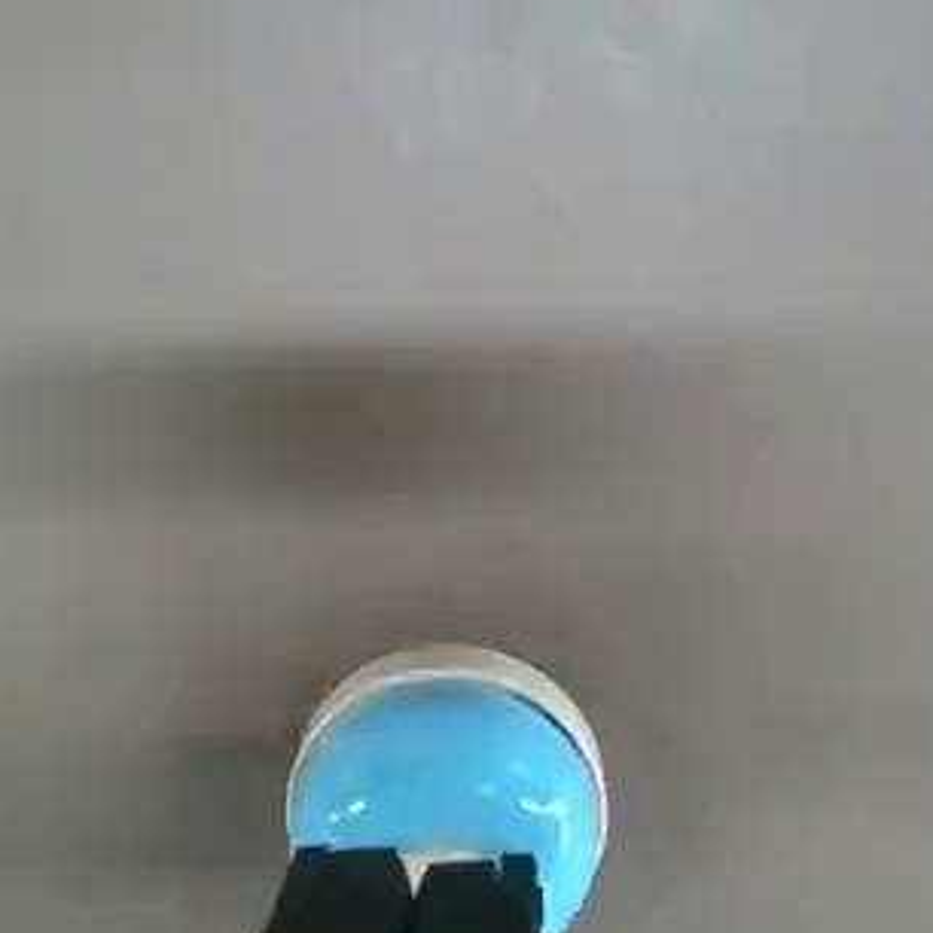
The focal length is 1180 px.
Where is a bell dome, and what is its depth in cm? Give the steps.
Pixel: (446, 779)
Edge pixels: (315, 722), (606, 831)
Apparent size = sqrt((606 - 315)^2 + (831 - 722)^2) = 311 px
Actual size ≈ 5.9 cm
Distance = focal length * actual size / apparent size = 1180 * 5.9 / 311 = 22.4 cm
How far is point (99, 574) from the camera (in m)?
0.226
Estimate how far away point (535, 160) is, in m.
0.207
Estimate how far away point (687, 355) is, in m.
0.216
